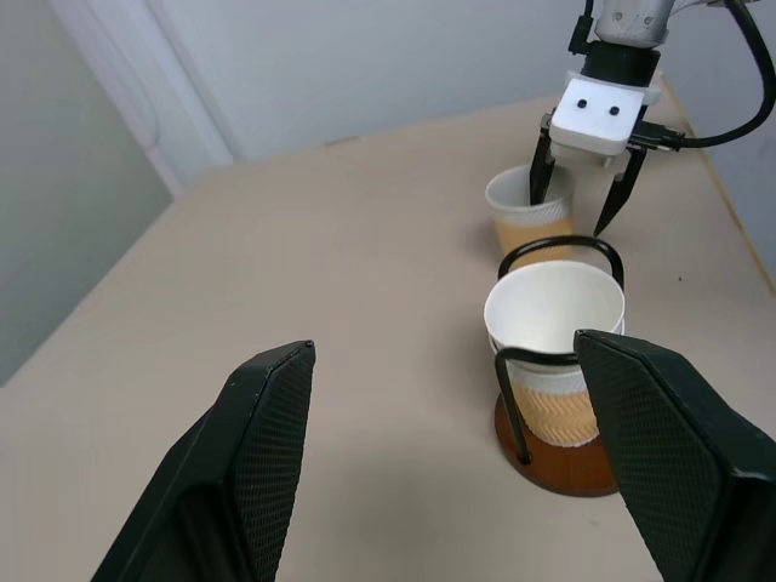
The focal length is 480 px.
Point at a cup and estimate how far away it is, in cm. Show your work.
Location: (537, 303)
Endpoints: (541, 239), (588, 442)
Apparent size = sqrt((588 - 541)**2 + (442 - 239)**2) = 208 px
True size ~ 13.1 cm
Depth = focal length * true size / apparent size = 480 * 13.1 / 208 = 30.2 cm
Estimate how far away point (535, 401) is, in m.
0.260
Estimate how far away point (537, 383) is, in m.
0.244
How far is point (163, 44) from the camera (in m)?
0.807
